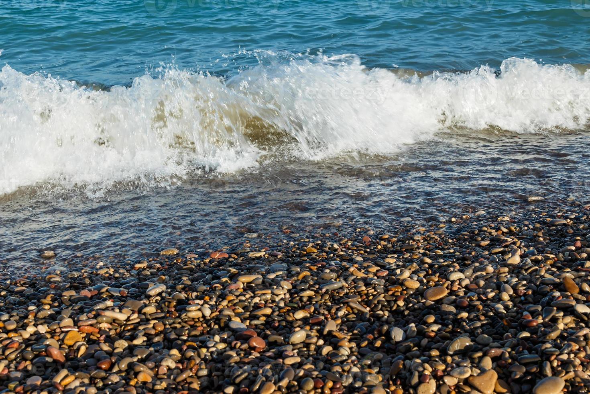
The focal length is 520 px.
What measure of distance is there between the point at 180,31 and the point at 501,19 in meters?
7.93

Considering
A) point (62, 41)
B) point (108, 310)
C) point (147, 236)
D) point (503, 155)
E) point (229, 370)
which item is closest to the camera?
point (229, 370)

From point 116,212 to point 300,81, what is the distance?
12.5 feet

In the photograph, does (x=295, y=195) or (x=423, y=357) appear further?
(x=295, y=195)

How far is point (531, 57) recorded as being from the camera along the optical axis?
10.6 meters

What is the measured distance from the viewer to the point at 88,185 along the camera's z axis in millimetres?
6020

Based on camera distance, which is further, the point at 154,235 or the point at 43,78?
the point at 43,78

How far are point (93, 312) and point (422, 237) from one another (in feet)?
8.76

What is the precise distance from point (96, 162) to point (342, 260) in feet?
12.9

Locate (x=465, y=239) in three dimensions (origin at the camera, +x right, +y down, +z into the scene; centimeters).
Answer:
(145, 36, 443)

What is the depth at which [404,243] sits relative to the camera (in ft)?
14.4

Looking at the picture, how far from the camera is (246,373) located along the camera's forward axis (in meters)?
2.77

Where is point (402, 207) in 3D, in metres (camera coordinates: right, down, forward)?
(1.06, 0.10, 5.14)

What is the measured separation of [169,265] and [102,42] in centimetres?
899

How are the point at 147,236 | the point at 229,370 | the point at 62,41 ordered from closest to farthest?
the point at 229,370
the point at 147,236
the point at 62,41

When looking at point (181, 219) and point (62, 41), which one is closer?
point (181, 219)

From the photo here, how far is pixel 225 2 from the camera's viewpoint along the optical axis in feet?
49.2

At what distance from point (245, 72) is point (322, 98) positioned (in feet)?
4.45

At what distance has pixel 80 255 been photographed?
14.6 ft

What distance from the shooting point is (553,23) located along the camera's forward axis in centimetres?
1266

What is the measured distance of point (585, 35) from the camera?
39.2ft

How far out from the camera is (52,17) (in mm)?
13242

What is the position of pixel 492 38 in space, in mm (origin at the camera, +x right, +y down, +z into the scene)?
(4434, -3552, 11695)
